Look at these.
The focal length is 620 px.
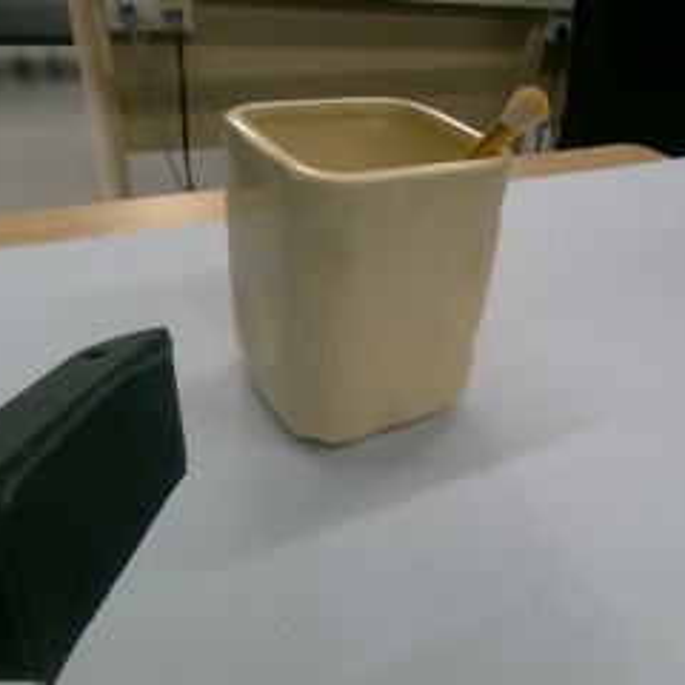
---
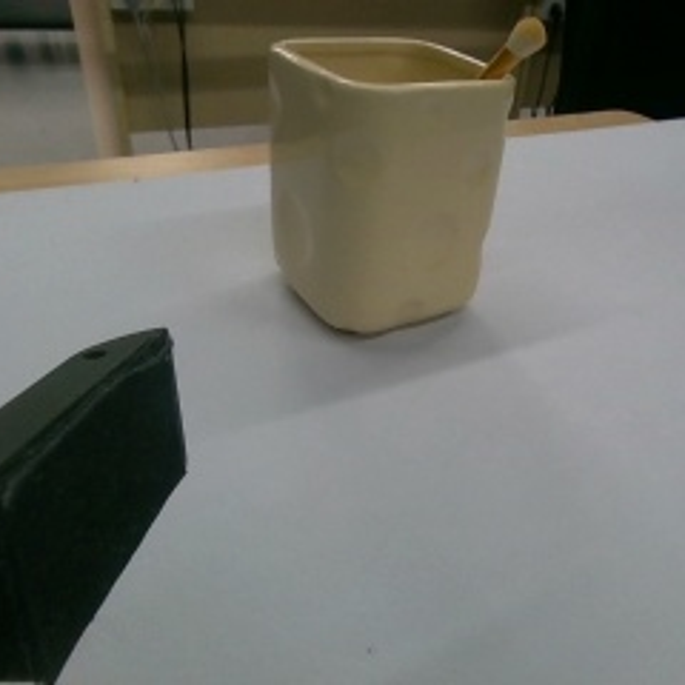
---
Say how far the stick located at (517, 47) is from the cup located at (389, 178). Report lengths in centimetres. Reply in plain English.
Looks like 7.5 cm.
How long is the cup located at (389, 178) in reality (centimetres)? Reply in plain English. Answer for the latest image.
It's about 13.7 cm long.
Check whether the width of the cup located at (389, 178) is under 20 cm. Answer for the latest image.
yes
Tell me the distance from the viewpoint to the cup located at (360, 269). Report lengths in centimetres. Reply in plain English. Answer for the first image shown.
The camera is 19.3 cm from the cup located at (360, 269).
